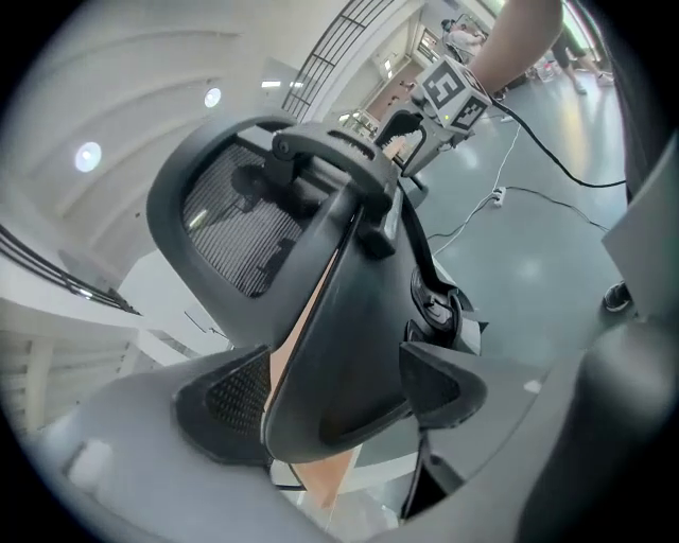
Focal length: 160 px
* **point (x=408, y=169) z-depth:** 0.249 m
